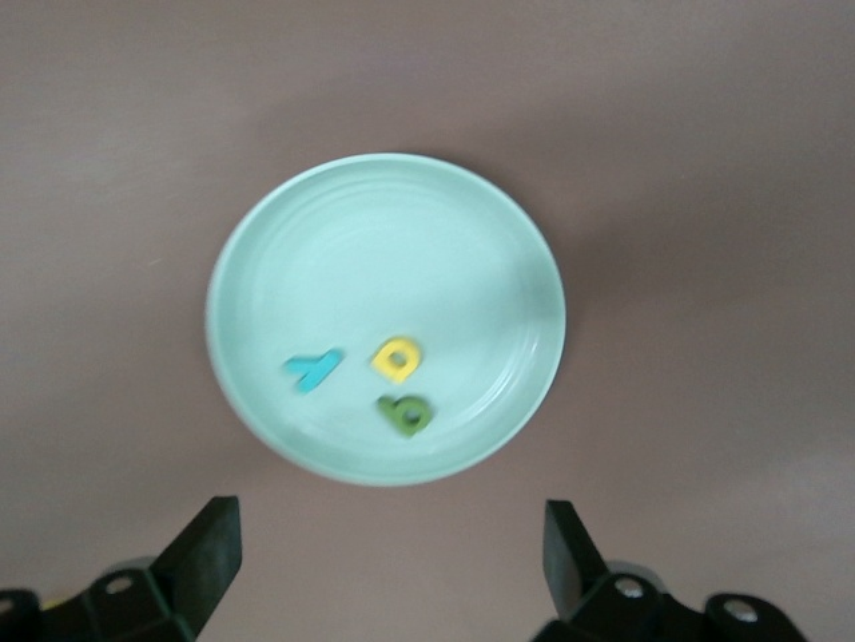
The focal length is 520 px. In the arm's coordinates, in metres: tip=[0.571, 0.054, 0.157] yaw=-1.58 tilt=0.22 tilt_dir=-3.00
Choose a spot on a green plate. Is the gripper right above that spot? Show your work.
Green plate: at (386, 241)
Where the gripper would land: (400, 338)
Gap right in the picture: about -0.007 m
Gap up in the picture: about 0.058 m
Picture right, in the arm's axes = (cos(yaw), sin(yaw)) = (cos(-1.58), sin(-1.58)) = (-0.009, -1.000)
Picture up, in the arm's axes = (-sin(yaw), cos(yaw)) = (1.000, -0.009)
Move = gap right * picture right + gap up * picture up = -0.007 * (-0.009, -1.000) + 0.058 * (1.000, -0.009) = (0.058, 0.006) m
Target = tip + move = (0.571, 0.054) + (0.058, 0.006) = (0.629, 0.060) m
Length of the move = sqrt(0.058^2 + 0.006^2) = 0.058 m
Lined up (within 0.02 m)? 0.058 >= 0.02, so no
